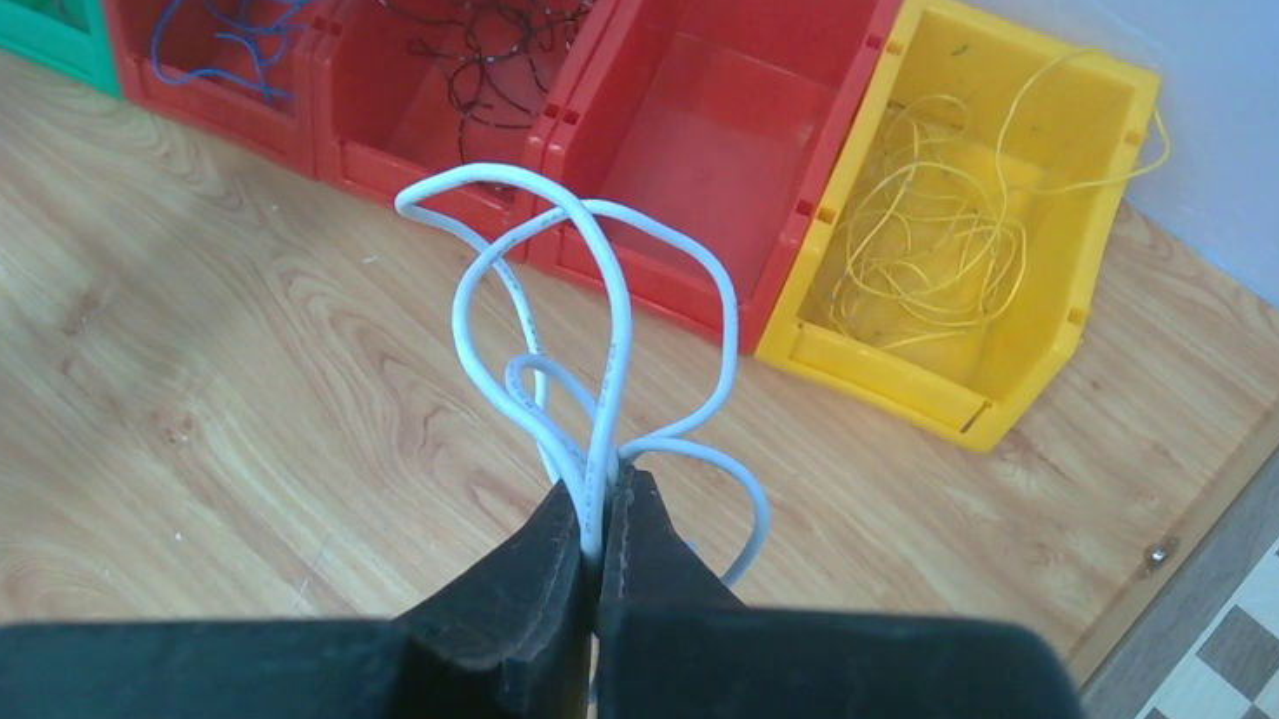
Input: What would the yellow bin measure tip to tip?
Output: Roughly 0.183 metres at its longest.
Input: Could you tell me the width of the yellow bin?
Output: Around 0.119 metres, I'd say.
